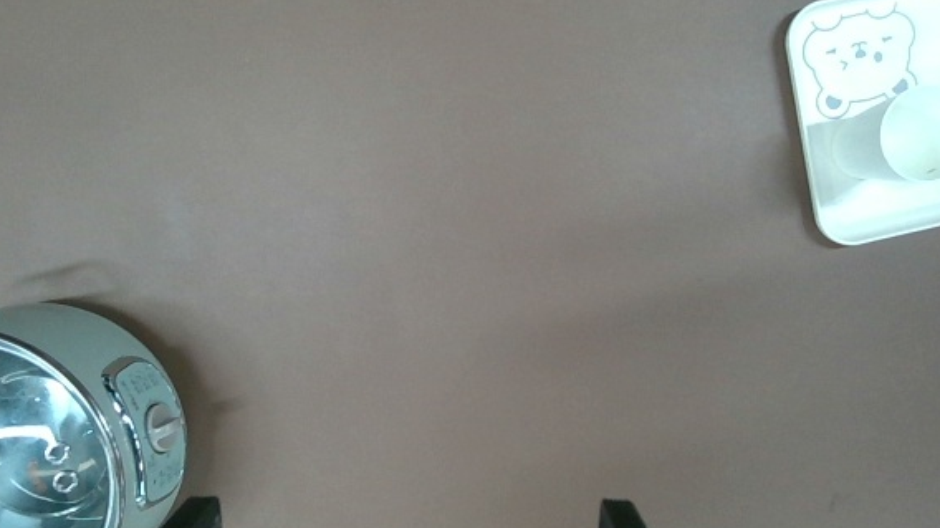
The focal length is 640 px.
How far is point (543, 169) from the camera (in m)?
0.586
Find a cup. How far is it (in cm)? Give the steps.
Location: (924, 136)
Edges: (902, 95), (902, 179)
Span in pixels = 179 - 95 = 84 px
True span ≈ 6.7 cm
Depth = focal length · true span / span in pixels = 640 · 6.7 / 84 = 51.0 cm
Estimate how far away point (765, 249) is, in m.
0.594
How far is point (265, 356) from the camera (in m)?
0.599
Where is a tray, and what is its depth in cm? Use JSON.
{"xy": [844, 209], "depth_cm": 58.7}
